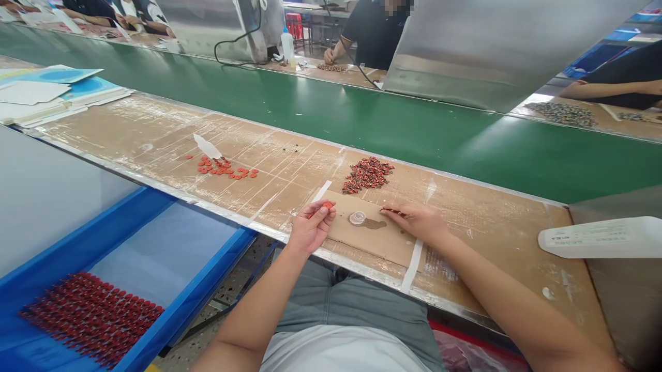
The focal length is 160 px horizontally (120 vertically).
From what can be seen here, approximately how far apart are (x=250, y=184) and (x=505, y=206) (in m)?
0.70

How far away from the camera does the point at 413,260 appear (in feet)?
1.10

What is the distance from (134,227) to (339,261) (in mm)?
787

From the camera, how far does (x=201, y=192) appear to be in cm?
43.5

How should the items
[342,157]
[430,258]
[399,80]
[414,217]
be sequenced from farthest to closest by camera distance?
[399,80] > [342,157] > [430,258] > [414,217]

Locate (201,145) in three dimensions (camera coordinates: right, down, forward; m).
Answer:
(-0.347, -0.166, 0.451)

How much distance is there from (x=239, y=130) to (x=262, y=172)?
0.28 m

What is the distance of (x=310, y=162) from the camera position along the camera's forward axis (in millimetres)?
503

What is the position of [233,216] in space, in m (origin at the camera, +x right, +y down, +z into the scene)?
(-0.228, 0.085, 0.398)

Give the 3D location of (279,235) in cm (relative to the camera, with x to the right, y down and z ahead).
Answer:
(-10.6, 13.7, 36.8)

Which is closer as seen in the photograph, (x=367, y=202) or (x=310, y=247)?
(x=310, y=247)

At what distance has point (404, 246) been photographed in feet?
1.16

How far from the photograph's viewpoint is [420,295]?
30.6 centimetres

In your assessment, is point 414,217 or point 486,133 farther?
point 486,133

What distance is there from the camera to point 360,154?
52.5cm

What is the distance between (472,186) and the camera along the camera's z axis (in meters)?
0.47

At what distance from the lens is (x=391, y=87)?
2.633 feet

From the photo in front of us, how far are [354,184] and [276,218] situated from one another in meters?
0.23

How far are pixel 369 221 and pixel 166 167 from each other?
0.62 metres

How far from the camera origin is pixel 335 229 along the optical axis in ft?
1.22

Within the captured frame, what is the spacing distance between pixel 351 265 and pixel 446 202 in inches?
13.10

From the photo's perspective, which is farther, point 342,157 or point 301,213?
point 342,157

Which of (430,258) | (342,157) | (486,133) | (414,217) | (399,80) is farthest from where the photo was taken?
(399,80)
